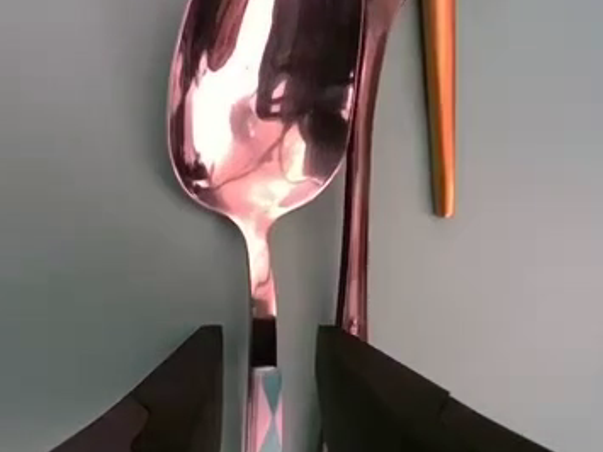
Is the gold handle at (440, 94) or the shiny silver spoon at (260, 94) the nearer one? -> the shiny silver spoon
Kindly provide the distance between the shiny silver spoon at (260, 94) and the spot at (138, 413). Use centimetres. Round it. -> ~5cm
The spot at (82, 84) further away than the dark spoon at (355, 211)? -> nope
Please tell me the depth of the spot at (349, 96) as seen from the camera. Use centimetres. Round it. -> ~10cm
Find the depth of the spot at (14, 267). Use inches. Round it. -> ~3in
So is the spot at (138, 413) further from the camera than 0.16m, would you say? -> nope
